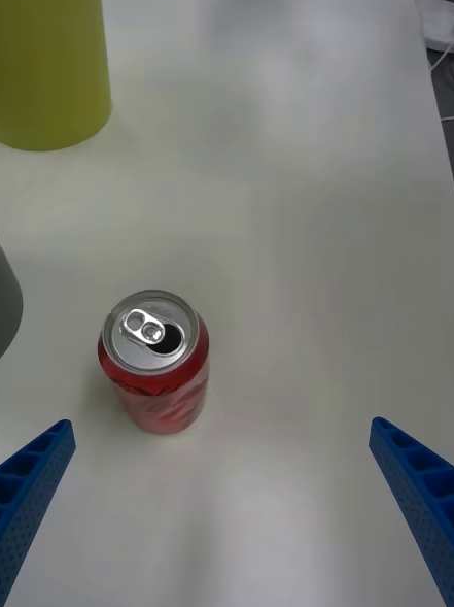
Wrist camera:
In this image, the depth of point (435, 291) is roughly 41.6 cm.
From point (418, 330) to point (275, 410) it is 16.6 cm.
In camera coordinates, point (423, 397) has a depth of 35.5 cm.
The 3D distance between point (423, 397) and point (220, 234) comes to 25.2 cm.
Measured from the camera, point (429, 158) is 52.4 cm away.
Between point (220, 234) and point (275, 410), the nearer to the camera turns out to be point (275, 410).
